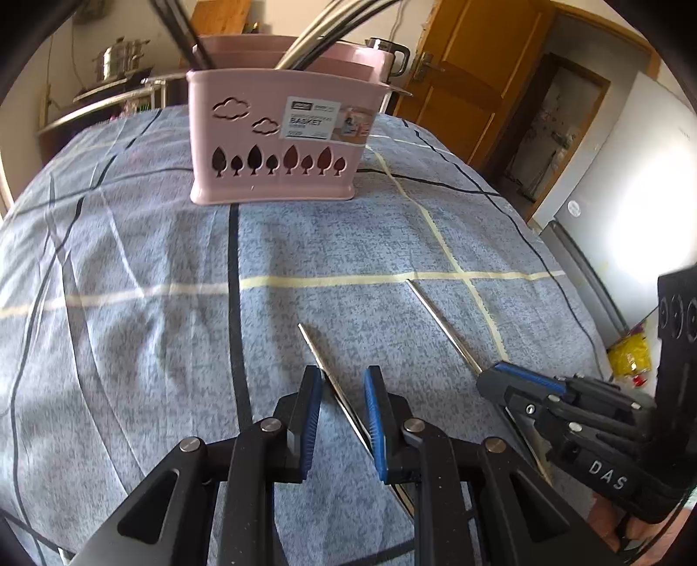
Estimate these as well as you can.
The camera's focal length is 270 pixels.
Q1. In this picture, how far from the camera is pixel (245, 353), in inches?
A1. 4.9

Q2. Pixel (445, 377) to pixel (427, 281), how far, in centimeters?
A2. 7.2

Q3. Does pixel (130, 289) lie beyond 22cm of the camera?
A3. No.

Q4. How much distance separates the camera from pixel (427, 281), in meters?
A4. 0.185

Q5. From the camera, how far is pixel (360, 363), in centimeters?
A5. 13.7

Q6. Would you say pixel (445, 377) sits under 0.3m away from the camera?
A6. Yes.

